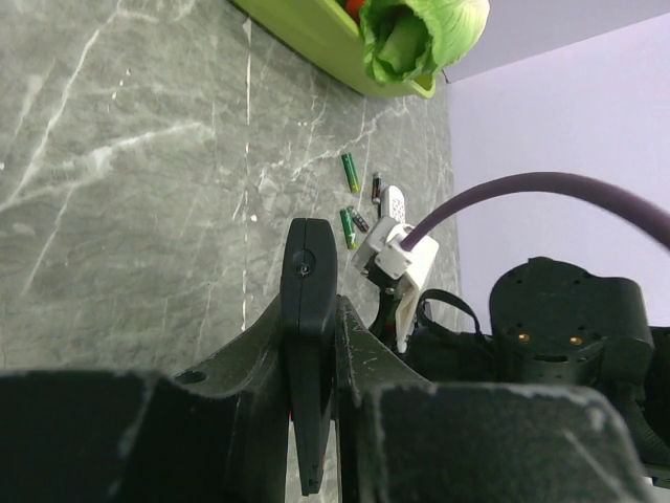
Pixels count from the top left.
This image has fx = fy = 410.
- Point (x=517, y=376) — depth? A rough figure will do. Answer in a sentence.
- The distance between the camera and point (x=517, y=376) comes out to 21 centimeters.
- Need the farther of point (x=158, y=204) and point (x=49, y=156) from the camera. Answer in a sentence.
- In this photo, of point (x=158, y=204) and point (x=49, y=156), the more distant one is point (x=158, y=204).
- Now determine: point (x=128, y=111) or point (x=539, y=214), which is farther from the camera? Answer in a sentence.
- Of point (x=128, y=111) and point (x=539, y=214), the one with the larger depth is point (x=539, y=214).
- Please identify which of point (x=295, y=340) and point (x=59, y=125) is nearest the camera. Answer in a sentence.
- In this photo, of point (x=295, y=340) and point (x=59, y=125), the one closer to the camera is point (x=295, y=340).
- If I drew a straight line from point (x=517, y=376) to point (x=59, y=125), how long would it be? A rough figure will do. Answer in a sentence.
- The straight-line distance between point (x=517, y=376) and point (x=59, y=125) is 27 centimeters.
